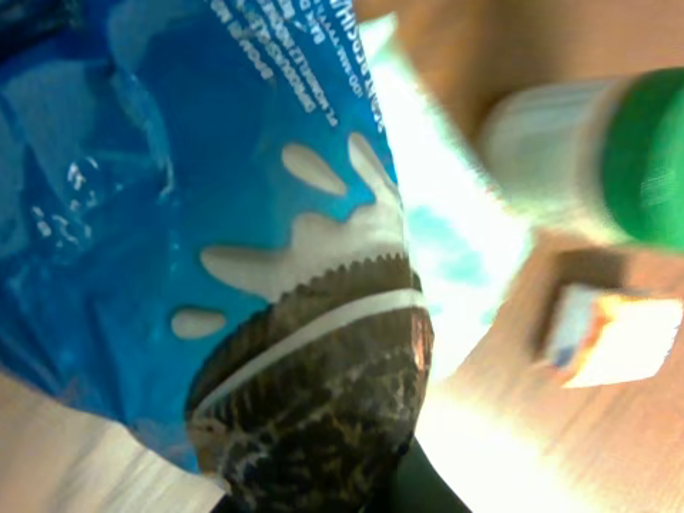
the small orange-and-white box width estimate (millimetres) = 70
camera-to-small orange-and-white box distance (millimetres) = 241
3D dist the green-capped bottle @ (650, 158) to the small orange-and-white box @ (614, 338) (millimetres) = 134
